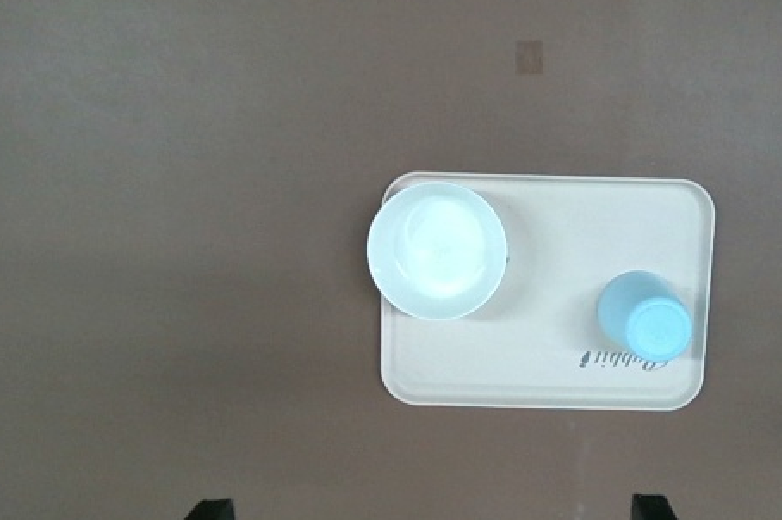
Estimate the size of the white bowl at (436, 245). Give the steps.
True span ≈ 12.0 cm
Edges: (367, 251), (507, 251)
Span in pixels = 507 - 367 = 140 px
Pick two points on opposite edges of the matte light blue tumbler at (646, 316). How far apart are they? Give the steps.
True span ≈ 6.1 cm
Edges: (619, 344), (671, 292)
Span in pixels = √((671 - 619)² + (344 - 292)²) = 74 px
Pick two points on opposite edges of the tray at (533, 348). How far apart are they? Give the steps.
True span ≈ 21.9 cm
Edges: (543, 406), (550, 176)
Span in pixels = √((550 - 543)² + (406 - 176)²) = 230 px
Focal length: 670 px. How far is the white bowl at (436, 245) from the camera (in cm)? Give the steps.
Depth = focal length · true span / span in pixels = 670 · 12.0 / 140 = 57.4 cm
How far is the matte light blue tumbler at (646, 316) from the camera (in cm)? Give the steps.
Depth = focal length · true span / span in pixels = 670 · 6.1 / 74 = 55.2 cm
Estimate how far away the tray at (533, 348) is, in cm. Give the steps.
Depth = focal length · true span / span in pixels = 670 · 21.9 / 230 = 63.8 cm
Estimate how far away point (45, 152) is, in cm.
60.8
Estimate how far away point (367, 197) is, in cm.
61.6
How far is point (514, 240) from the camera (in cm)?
62.2
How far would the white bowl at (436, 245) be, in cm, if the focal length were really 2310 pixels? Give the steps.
Depth = focal length · true span / span in pixels = 2310 · 12.0 / 140 = 198.0 cm
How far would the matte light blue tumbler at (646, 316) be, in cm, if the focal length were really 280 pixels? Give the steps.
Depth = focal length · true span / span in pixels = 280 · 6.1 / 74 = 23.1 cm
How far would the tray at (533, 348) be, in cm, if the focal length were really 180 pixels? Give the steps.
Depth = focal length · true span / span in pixels = 180 · 21.9 / 230 = 17.1 cm
